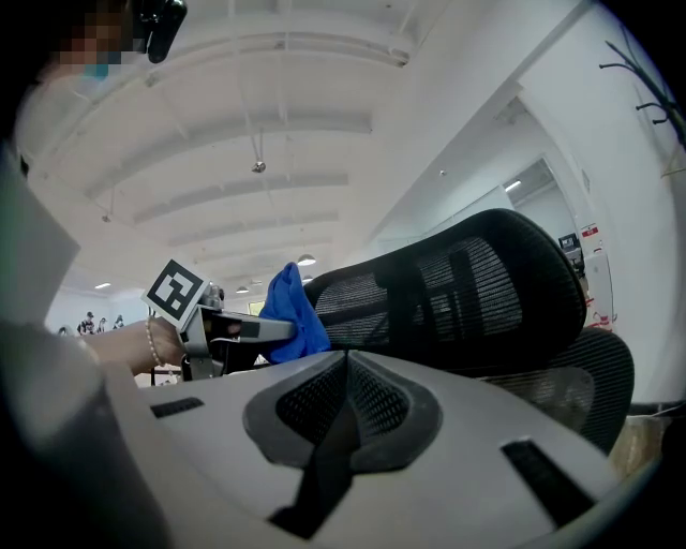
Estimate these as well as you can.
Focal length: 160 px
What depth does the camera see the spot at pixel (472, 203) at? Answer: Looks like 2.69 m.
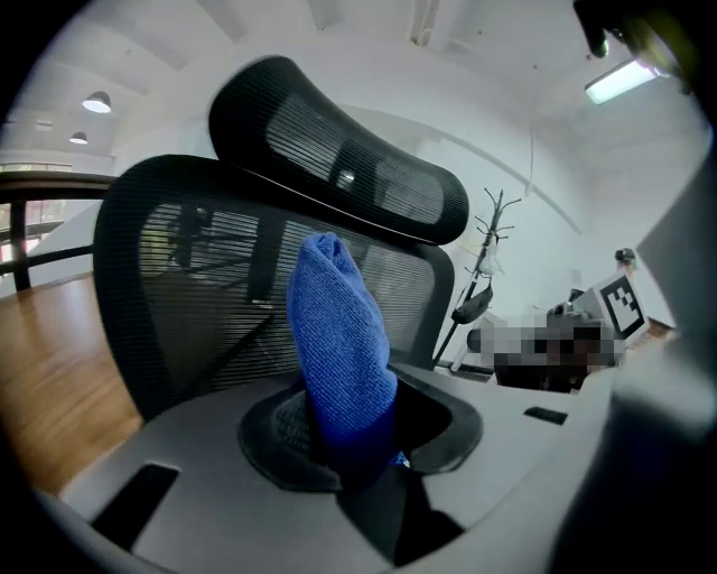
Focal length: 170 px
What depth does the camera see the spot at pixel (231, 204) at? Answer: Looks like 0.12 m.
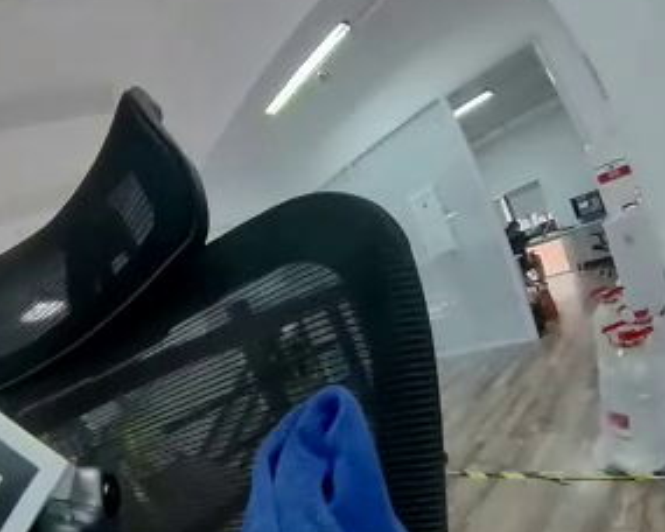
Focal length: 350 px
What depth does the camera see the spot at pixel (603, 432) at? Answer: Looks like 1.05 m.
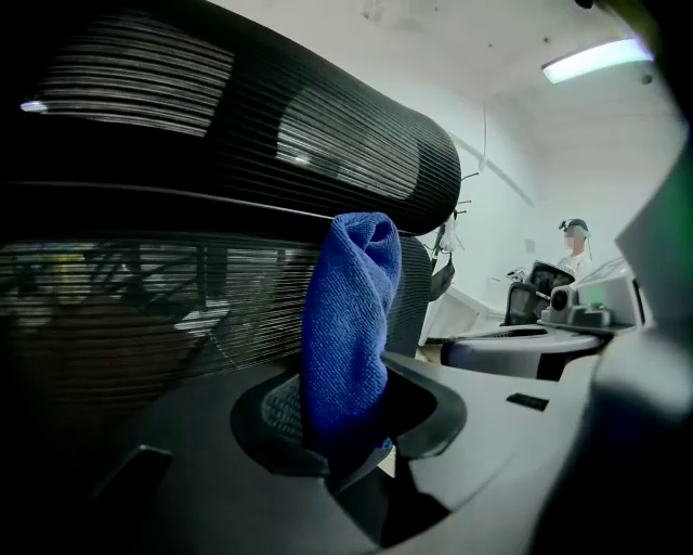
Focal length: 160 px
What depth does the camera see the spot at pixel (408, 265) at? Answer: Looks like 0.21 m.
